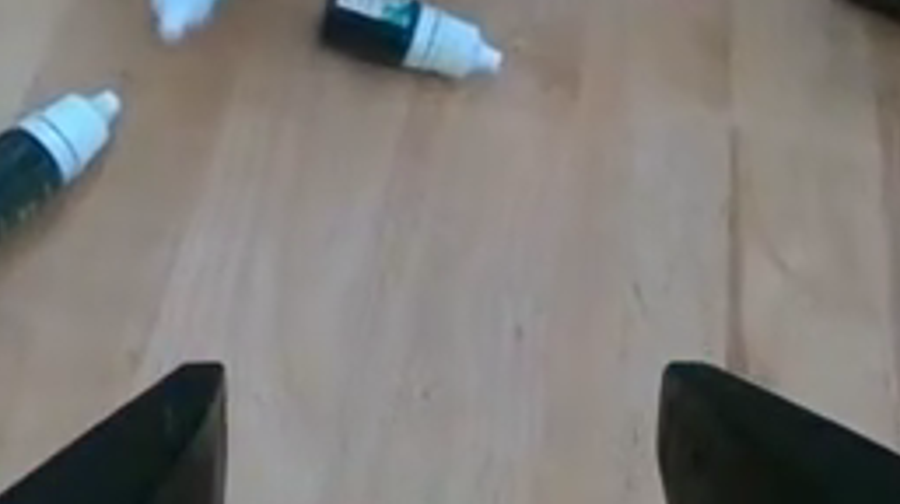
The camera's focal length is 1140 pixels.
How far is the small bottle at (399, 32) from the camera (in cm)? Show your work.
Actual size ≈ 4.9 cm
Opposite edges: (328, 6), (496, 69)
Apparent size = √((496 − 328)² + (69 − 6)²) = 179 px
Distance = focal length × actual size / apparent size = 1140 × 4.9 / 179 = 31.2 cm
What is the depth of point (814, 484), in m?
0.078
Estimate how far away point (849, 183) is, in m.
0.323
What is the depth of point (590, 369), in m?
0.275
